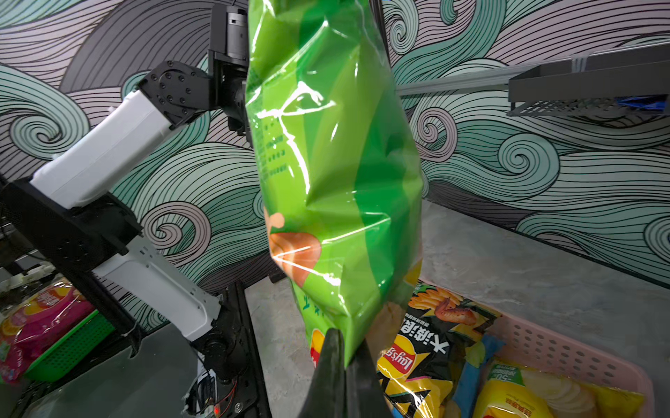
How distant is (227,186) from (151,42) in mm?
360

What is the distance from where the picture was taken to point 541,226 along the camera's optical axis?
61.8 cm

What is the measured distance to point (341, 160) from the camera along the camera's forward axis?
0.08 meters

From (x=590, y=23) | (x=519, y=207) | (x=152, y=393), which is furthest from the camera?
(x=519, y=207)

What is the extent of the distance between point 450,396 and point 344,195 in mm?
350

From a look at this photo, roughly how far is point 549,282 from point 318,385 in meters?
0.61

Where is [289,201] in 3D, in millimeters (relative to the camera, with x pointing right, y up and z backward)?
(-18, 2, -84)

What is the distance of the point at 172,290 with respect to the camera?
1.312ft

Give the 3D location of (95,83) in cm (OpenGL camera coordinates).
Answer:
(-56.3, 26.2, -53.5)

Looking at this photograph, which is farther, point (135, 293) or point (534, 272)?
point (534, 272)

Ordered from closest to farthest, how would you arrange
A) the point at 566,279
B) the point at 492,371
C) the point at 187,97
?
the point at 187,97 < the point at 492,371 < the point at 566,279

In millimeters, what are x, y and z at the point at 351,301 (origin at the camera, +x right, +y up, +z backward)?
(3, -29, -76)

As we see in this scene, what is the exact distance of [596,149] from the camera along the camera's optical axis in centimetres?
47.5

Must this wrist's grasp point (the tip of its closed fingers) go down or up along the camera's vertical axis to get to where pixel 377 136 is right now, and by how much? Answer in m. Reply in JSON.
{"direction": "up", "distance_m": 0.074}

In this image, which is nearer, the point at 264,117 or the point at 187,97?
the point at 264,117

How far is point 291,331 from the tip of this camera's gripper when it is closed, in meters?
0.55

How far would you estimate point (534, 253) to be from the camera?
0.56 m

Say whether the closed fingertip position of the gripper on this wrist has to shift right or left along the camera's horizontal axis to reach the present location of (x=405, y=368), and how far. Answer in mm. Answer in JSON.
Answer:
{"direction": "right", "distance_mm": 85}

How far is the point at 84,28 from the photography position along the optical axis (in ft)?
1.66

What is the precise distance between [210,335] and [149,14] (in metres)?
0.69

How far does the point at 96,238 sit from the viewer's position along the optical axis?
1.085ft

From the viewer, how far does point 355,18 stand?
8.2 centimetres

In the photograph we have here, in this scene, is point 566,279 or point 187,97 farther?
point 566,279

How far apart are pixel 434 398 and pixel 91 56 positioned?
0.88 m

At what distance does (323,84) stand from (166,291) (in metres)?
0.46

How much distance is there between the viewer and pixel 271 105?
0.282 feet

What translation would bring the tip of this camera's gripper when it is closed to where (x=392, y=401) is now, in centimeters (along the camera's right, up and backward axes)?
(6.5, -18.5, -20.8)
